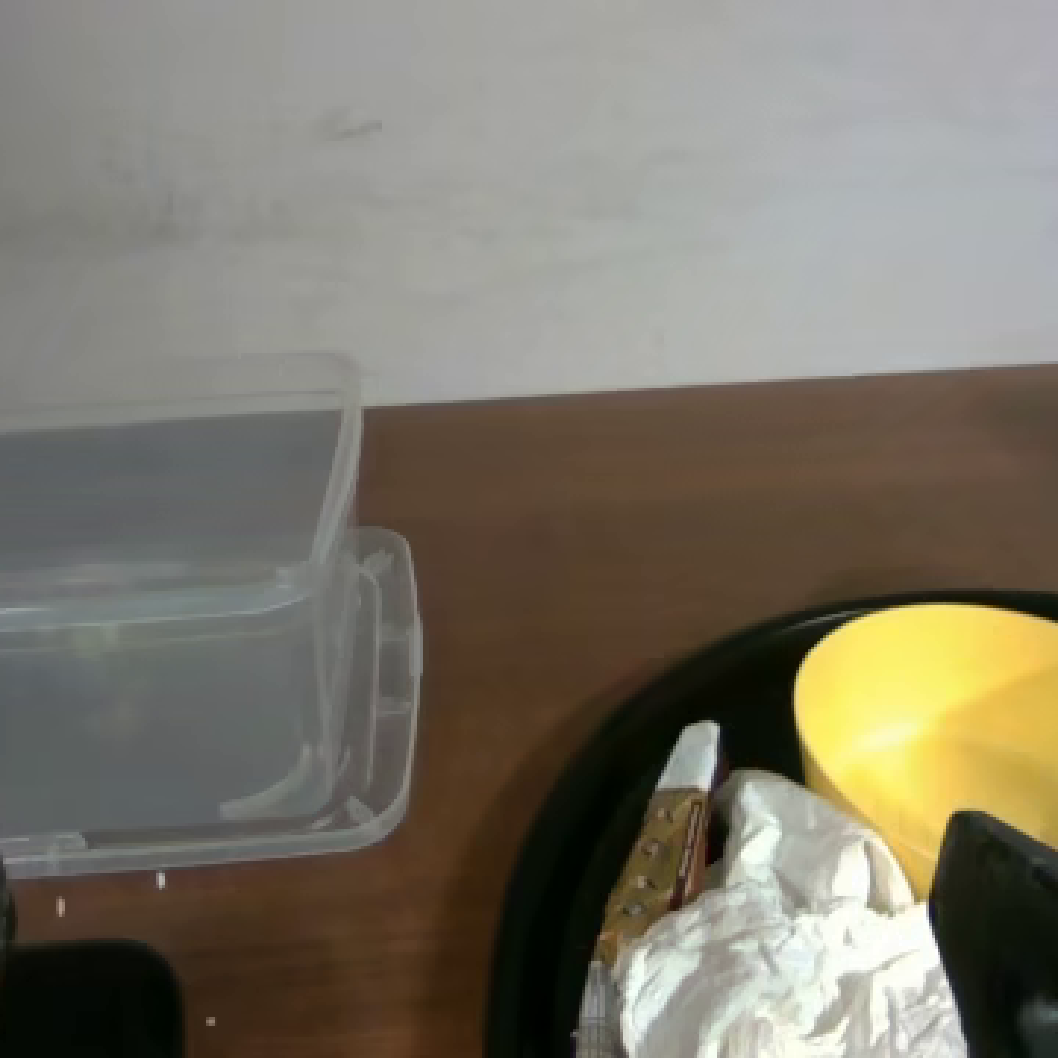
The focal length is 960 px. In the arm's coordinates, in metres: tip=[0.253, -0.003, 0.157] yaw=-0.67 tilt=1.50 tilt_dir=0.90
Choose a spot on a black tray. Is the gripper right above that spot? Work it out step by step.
Black tray: at (727, 686)
Spot straight below the gripper: below the image
Gap right in the image ≈ 0.088 m
Gap up in the image ≈ 0.218 m
Image right, in the arm's axes = (cos(yaw), sin(yaw)) = (cos(-0.67), sin(-0.67)) = (0.784, -0.621)
Image up, in the arm's axes = (-sin(yaw), cos(yaw)) = (0.621, 0.784)
Move = gap right × image right + gap up × image up = 0.088 × (0.784, -0.621) + 0.218 × (0.621, 0.784) = (0.204, 0.116) m
New position = tip + move = (0.253, -0.003) + (0.204, 0.116) = (0.457, 0.113) m
Distance to move = √(0.204² + 0.116²) = 0.235 m
Lined up (within 0.02 m)? 0.235 ≥ 0.02, so no
